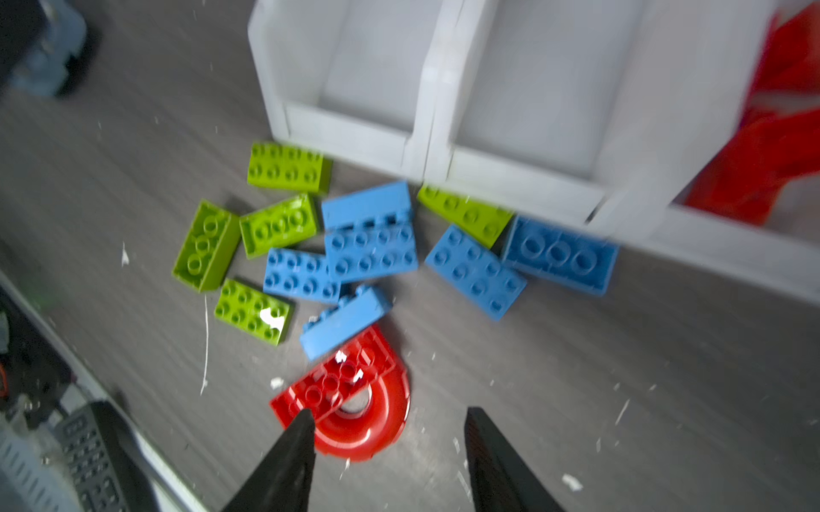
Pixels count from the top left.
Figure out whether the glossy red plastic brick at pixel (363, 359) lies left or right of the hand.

left

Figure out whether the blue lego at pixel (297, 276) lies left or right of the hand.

left

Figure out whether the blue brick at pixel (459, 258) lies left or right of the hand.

right

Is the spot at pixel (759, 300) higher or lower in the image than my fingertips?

higher

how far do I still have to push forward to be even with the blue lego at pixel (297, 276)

131 mm

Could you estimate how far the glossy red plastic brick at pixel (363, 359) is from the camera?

208 mm

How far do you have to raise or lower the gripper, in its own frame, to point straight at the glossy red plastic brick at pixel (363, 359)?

down: 68 mm

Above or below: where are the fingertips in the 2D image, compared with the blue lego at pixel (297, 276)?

below

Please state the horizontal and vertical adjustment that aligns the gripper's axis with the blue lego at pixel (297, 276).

left: 71 mm, then down: 24 mm

